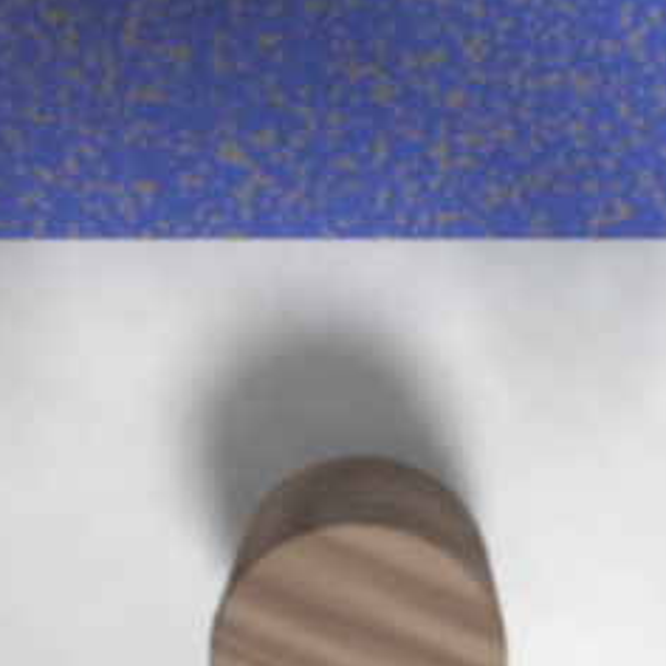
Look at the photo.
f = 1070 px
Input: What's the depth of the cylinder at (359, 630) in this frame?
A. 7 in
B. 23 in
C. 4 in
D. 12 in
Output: A.
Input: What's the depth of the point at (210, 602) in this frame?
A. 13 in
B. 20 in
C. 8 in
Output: C.
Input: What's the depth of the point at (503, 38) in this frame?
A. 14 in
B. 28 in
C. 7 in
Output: C.
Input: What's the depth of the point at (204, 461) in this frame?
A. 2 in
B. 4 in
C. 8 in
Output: C.
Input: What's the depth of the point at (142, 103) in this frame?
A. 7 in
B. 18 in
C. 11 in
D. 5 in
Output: A.
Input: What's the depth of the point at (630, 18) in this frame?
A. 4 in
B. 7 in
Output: B.
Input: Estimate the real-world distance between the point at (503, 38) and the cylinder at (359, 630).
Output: 4 in
